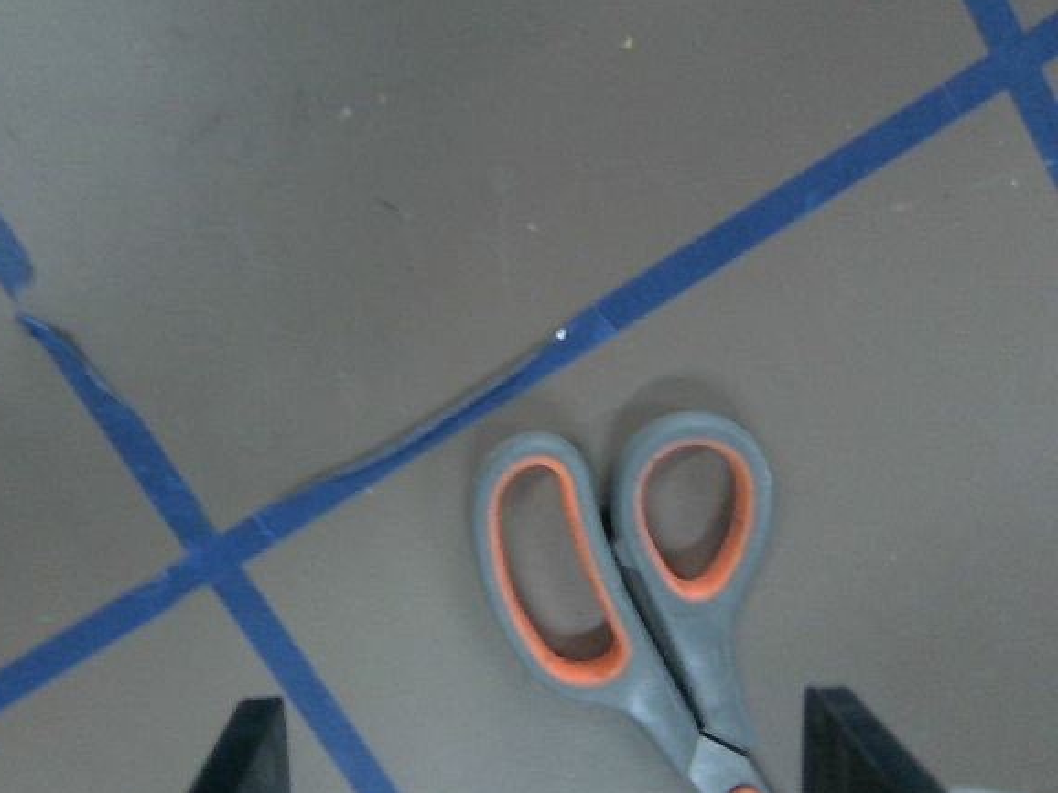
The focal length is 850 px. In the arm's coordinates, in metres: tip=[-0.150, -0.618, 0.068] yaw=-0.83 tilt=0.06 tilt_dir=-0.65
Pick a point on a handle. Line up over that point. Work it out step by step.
Handle: at (689, 614)
Spot straight below the gripper: (510, 605)
Gap right in the picture: about 0.046 m
Gap up in the picture: about -0.003 m
Picture right, in the arm's axes = (cos(yaw), sin(yaw)) = (cos(-0.83), sin(-0.83)) = (0.675, -0.738)
Picture up, in the arm's axes = (-sin(yaw), cos(yaw)) = (0.738, 0.675)
Move = gap right * picture right + gap up * picture up = 0.046 * (0.675, -0.738) + (-0.003) * (0.738, 0.675) = (0.029, -0.036) m
Goal = tip + move = (-0.150, -0.618) + (0.029, -0.036) = (-0.121, -0.654) m
Length of the move = sqrt(0.029^2 + (-0.036)^2) = 0.046 m
Lined up to begin with (within 0.02 m)? 0.046 >= 0.02, so no
